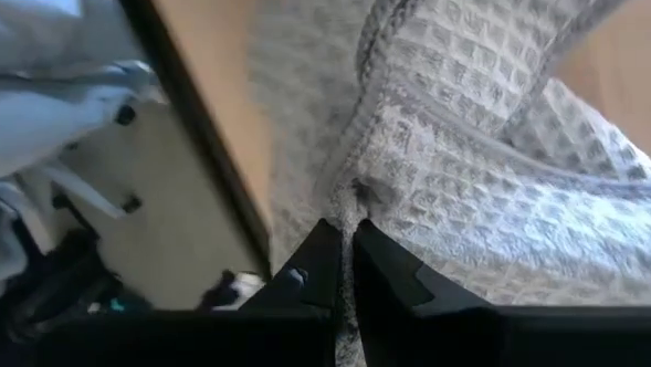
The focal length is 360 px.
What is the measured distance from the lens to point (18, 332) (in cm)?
122.8

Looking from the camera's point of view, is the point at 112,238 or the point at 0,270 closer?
the point at 0,270

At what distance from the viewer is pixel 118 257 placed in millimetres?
1502

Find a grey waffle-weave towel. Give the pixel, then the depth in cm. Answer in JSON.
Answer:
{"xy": [472, 168], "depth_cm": 11.5}

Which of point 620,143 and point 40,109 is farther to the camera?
point 40,109

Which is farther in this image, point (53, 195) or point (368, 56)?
point (53, 195)

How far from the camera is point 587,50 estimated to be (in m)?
0.109

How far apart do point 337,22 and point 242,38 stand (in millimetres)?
48

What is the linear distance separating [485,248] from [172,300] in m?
1.612

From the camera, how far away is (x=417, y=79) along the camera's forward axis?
106mm

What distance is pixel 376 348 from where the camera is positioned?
0.254 feet

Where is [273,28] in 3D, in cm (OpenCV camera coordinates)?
(-1.9, -5.6, 12.9)

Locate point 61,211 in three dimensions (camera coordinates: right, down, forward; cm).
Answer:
(-112.3, 12.0, 148.9)

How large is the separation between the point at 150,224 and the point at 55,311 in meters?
0.480

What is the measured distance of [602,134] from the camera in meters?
0.113

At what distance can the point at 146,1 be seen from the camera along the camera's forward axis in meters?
0.147

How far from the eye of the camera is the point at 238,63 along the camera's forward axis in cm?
14.8

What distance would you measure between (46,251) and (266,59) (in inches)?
70.21
